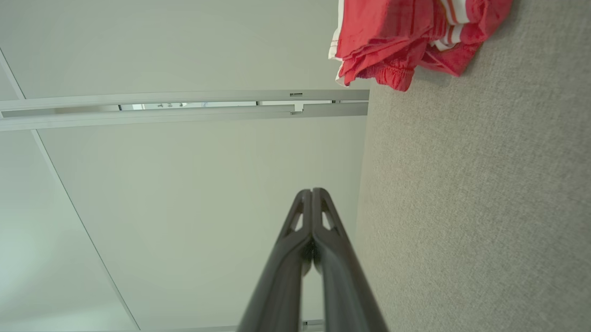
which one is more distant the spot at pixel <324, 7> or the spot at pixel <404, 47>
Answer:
The spot at pixel <324, 7> is the more distant one.
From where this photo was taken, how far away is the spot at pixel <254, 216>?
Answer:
Around 91.2 cm.
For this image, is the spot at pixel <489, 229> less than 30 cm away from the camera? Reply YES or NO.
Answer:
YES.
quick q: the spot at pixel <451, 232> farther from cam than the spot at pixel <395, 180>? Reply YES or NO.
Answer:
NO.
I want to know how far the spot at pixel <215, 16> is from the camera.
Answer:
I'd say 66.0 cm.
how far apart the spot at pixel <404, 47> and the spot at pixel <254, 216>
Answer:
I get 79.7 cm.
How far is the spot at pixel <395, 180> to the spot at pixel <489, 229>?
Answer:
Estimated: 14.5 cm.
